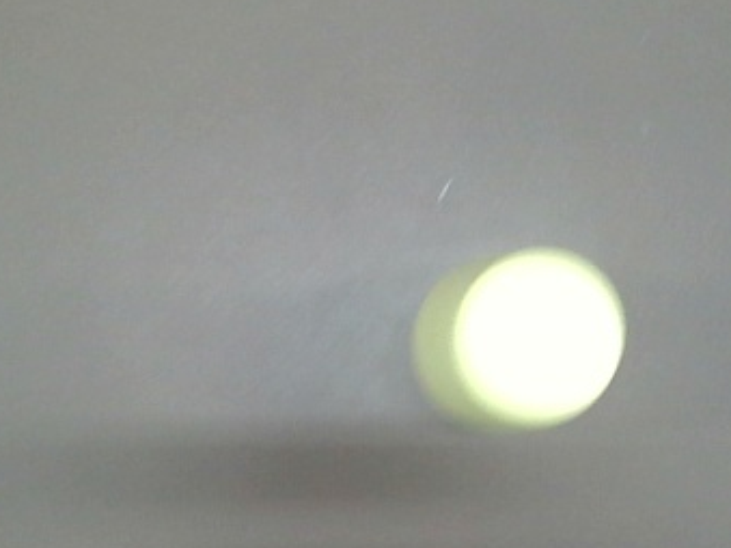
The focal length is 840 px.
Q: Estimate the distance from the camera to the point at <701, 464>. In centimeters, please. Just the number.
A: 34.7
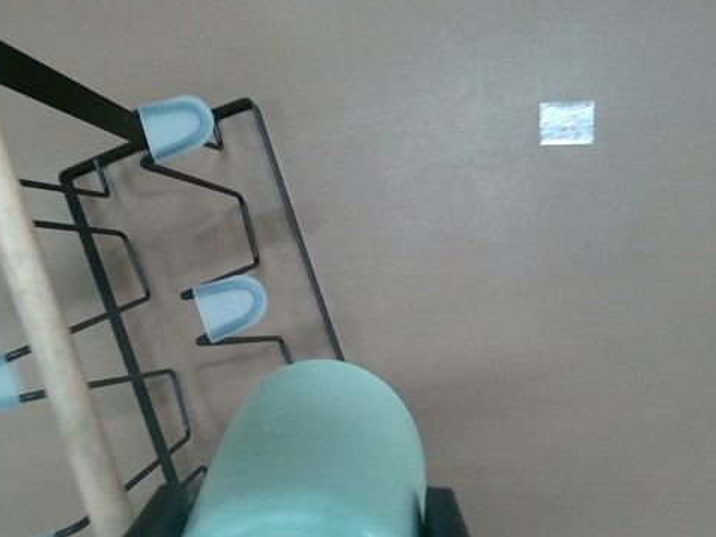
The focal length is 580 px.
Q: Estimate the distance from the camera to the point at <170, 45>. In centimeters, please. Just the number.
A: 36.5
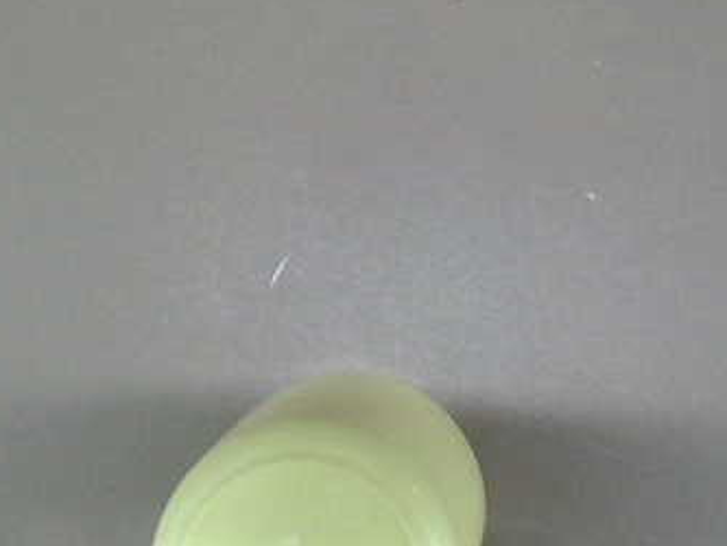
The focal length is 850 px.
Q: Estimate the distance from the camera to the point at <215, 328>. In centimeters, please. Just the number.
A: 24.3
